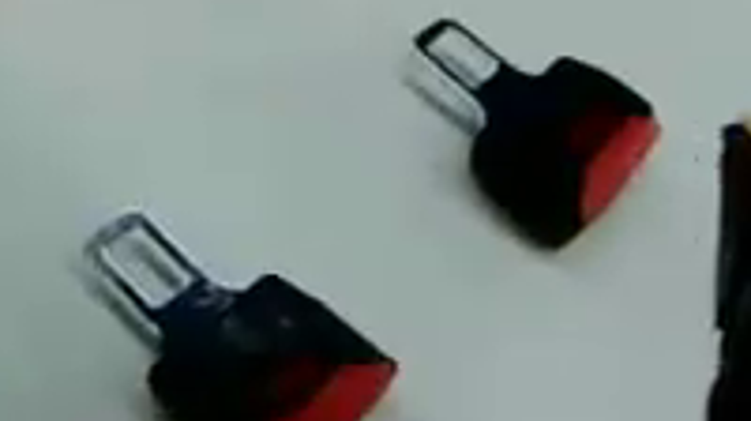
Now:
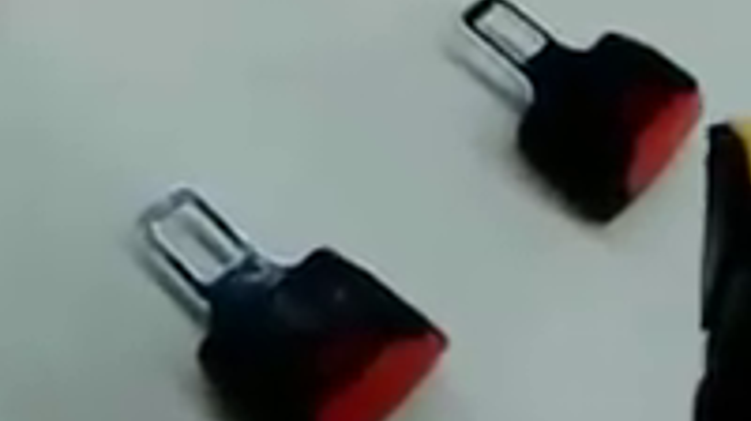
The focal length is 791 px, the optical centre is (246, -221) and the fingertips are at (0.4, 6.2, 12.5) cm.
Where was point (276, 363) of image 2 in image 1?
[227, 387]
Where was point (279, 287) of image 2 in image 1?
[229, 311]
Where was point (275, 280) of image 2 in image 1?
[225, 304]
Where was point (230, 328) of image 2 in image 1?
[181, 352]
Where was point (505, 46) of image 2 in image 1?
[457, 71]
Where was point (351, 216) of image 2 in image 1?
[300, 240]
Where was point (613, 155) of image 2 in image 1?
[566, 182]
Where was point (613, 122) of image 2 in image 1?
[566, 148]
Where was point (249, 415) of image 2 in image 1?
out of view
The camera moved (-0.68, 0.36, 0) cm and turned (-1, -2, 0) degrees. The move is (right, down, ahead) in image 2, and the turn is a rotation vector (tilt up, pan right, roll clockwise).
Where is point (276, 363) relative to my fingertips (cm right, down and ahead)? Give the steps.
Same point in image 1: (227, 387)
Lens distortion: too large to triangulate
Depth: about 15.0 cm
Right of the camera: about 0.7 cm
Down from the camera: about 13.9 cm
From the fingertips = (right, down, depth) - fingertips = (0.7, 13.9, 15.0) - (0.4, 6.2, 12.5) = (0.3, 7.7, 2.5) cm
Between the fingers? no
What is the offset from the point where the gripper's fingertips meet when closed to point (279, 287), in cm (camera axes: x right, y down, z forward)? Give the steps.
Same point in image 1: (229, 311)
Lens distortion: too large to triangulate
Depth: about 17.0 cm
Right of the camera: about 0.8 cm
Down from the camera: about 12.8 cm
From the fingertips = (right, down, depth) - fingertips = (0.8, 12.8, 17.0) - (0.4, 6.2, 12.5) = (0.4, 6.6, 4.5) cm
Between the fingers? no
